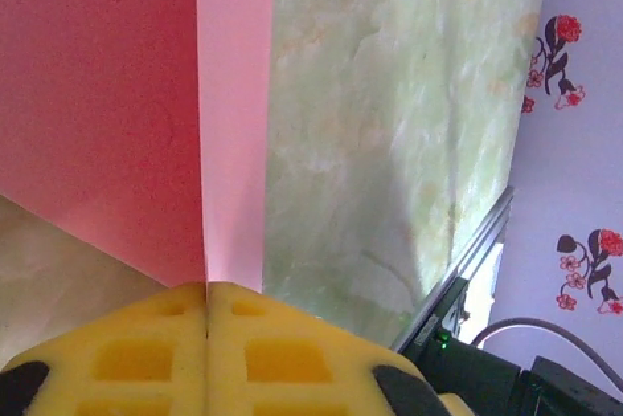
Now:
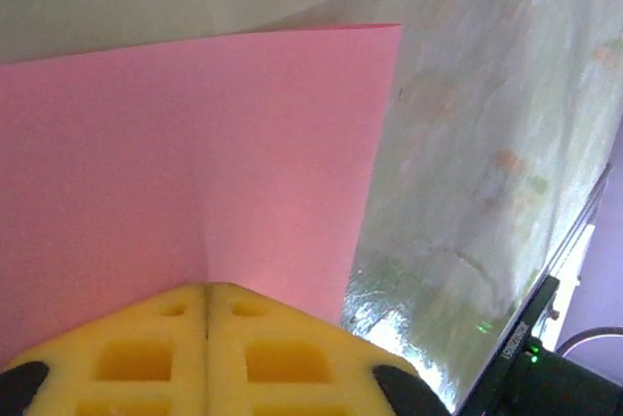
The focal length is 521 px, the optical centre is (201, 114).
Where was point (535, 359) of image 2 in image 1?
[444, 346]
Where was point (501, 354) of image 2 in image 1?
[414, 341]
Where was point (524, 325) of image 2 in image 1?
[435, 317]
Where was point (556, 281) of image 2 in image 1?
[464, 281]
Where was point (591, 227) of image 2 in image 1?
[500, 245]
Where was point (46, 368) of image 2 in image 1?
on the gripper
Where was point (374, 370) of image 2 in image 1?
on the gripper
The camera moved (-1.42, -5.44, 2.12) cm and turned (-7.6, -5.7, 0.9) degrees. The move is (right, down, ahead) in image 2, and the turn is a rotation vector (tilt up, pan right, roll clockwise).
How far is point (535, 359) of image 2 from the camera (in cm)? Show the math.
In image 1: (444, 346)
Lens distortion: small
Without the rotation = (444, 346) rotated by (7.6, 5.7, -0.9) degrees = (500, 273)
Disparity in y = 273 − 359 = -86 px
Pixels from centre = 273 − 114 = 159 px
Depth = (focal length × move down − pixels from centre × move ahead) ÷ disparity = (521 × (-5.44) − 159 × 2.12) ÷ (-86) = (-2834.24 − 337.08) ÷ (-86) = -3171.32 ÷ (-86) = 36.9 cm
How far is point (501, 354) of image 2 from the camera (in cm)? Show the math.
In image 1: (414, 341)
Lens distortion: small
Without the rotation = (414, 341) rotated by (7.6, 5.7, -0.9) degrees = (468, 267)
Disparity in y = 267 − 354 = -87 px
Pixels from centre = 267 − 114 = 153 px
Depth = (focal length × move down − pixels from centre × move ahead) ÷ disparity = (521 × (-5.44) − 153 × 2.12) ÷ (-87) = (-2834.24 − 324.36) ÷ (-87) = -3158.6 ÷ (-87) = 36.3 cm
